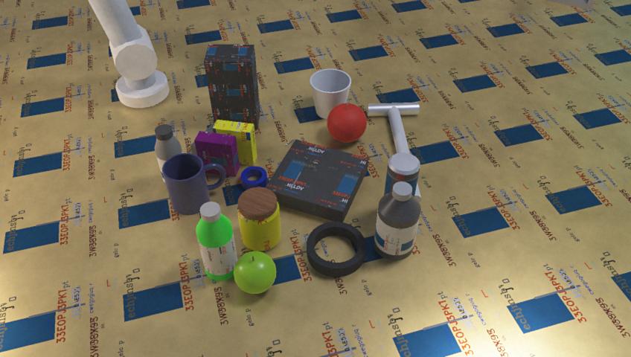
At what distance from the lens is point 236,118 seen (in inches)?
45.63

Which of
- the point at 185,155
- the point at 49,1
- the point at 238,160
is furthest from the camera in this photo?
the point at 49,1

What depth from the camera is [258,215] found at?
0.884 m

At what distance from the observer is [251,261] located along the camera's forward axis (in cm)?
85.9

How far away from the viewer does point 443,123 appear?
119.4 centimetres

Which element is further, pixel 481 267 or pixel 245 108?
pixel 245 108

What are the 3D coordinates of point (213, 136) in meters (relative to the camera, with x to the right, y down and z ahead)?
(-0.191, -0.079, 1.036)

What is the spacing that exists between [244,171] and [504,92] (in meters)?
0.635

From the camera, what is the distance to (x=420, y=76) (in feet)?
4.323

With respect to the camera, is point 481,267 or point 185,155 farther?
point 185,155

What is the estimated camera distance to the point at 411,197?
0.872 meters

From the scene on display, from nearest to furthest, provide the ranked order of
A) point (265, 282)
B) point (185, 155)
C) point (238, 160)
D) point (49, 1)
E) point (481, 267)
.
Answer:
1. point (265, 282)
2. point (481, 267)
3. point (185, 155)
4. point (238, 160)
5. point (49, 1)

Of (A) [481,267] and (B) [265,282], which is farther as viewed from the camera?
(A) [481,267]

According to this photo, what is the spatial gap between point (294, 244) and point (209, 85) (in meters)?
0.373

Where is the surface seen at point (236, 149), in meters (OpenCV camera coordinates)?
(-0.151, -0.056, 1.054)

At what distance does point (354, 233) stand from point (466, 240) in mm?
198

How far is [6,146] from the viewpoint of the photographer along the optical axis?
1.142 meters

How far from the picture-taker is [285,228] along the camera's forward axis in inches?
38.83

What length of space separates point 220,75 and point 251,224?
0.344m

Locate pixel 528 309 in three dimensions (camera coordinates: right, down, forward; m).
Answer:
(0.335, 0.205, 0.870)

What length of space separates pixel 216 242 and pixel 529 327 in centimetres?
49.4

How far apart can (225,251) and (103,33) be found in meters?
0.882

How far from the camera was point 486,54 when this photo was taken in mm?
1383
